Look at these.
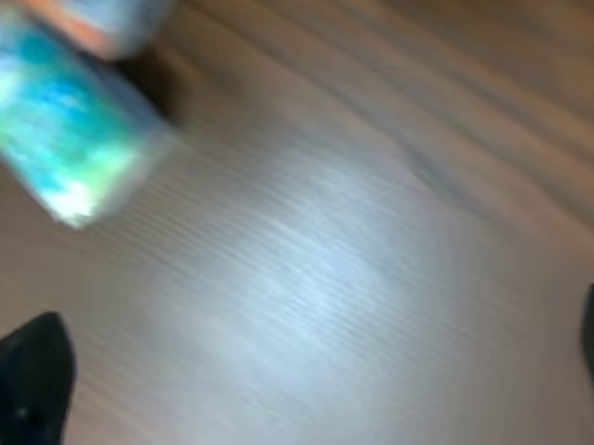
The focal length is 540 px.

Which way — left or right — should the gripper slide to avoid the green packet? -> Right
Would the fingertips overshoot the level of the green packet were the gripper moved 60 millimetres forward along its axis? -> No
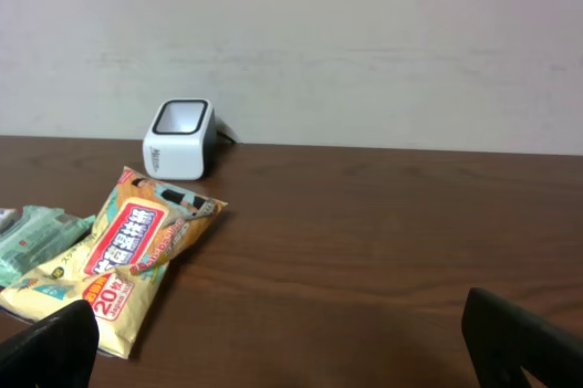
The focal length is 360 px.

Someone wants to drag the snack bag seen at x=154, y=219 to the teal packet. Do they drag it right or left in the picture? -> Left
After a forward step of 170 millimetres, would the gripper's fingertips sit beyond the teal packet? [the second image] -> No
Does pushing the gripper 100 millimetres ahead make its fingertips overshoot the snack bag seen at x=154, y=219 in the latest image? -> No
